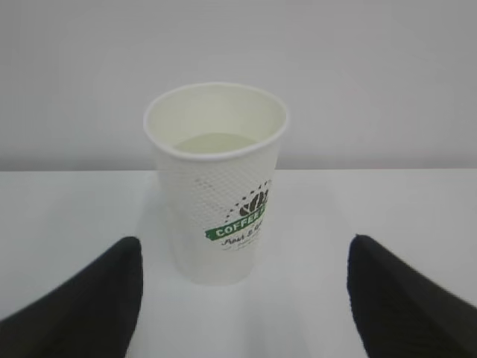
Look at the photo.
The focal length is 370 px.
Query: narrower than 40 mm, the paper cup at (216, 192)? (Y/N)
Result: N
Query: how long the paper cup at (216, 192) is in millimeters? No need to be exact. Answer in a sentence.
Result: The estimate for the length of the paper cup at (216, 192) is 132 mm.
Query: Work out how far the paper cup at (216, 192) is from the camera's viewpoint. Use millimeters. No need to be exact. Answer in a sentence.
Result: The depth of the paper cup at (216, 192) is 188 mm.
